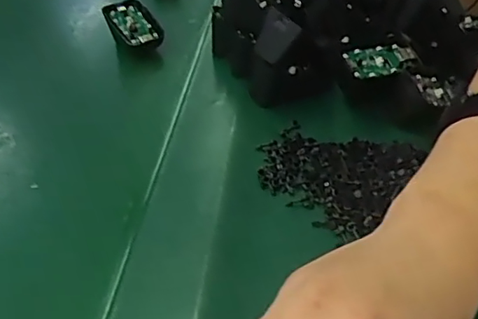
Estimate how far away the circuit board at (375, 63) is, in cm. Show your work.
Endpoints: (347, 66), (417, 56)
Physical size ≈ 6.0 cm
Size in the image = √((417 − 347)² + (66 − 56)²) = 71 px
Focal length ≈ 550 px
Distance = focal length × physical size ÷ size in the image = 550 × 6.0 ÷ 71 = 46.5 cm
